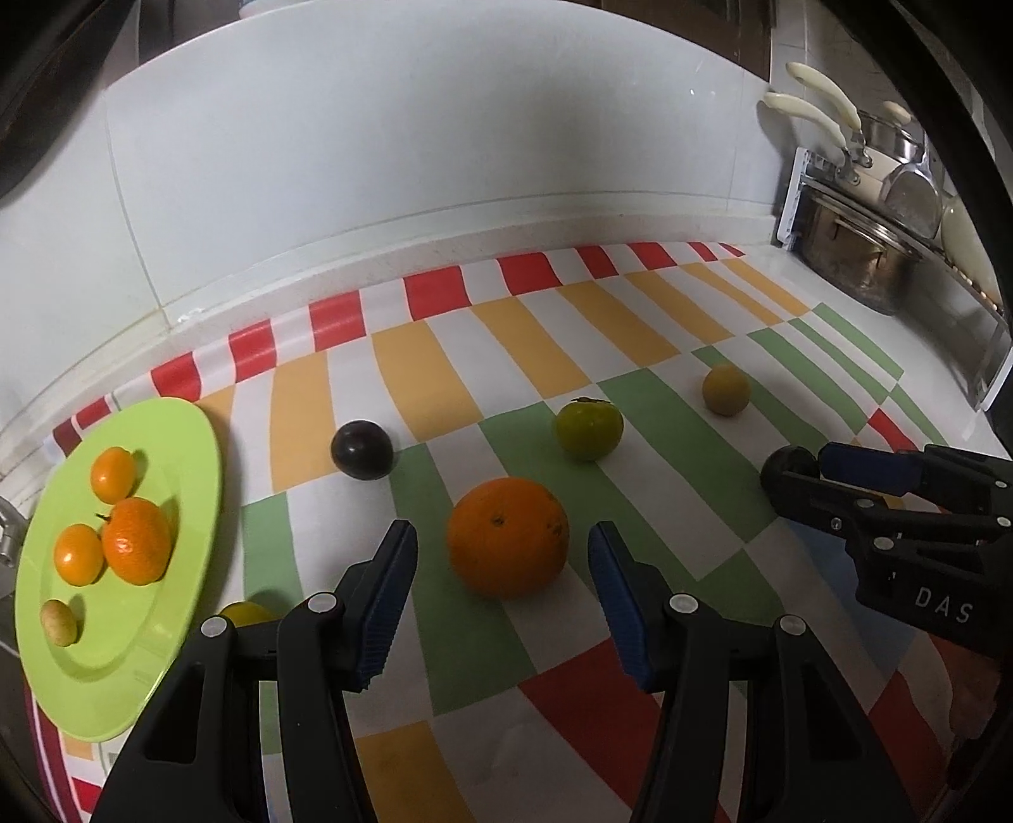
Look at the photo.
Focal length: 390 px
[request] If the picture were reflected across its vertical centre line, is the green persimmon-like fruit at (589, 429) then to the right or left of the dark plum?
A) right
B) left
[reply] B)
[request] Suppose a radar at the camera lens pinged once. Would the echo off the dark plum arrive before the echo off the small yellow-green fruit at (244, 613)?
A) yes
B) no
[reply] B)
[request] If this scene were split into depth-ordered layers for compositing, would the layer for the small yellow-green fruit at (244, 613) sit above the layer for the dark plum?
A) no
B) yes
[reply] B)
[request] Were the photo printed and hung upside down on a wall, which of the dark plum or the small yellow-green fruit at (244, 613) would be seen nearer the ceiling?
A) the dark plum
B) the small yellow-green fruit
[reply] B)
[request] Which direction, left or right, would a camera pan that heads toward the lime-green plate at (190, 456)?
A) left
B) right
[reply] A)
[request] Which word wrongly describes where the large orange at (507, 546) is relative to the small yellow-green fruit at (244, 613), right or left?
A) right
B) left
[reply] B)
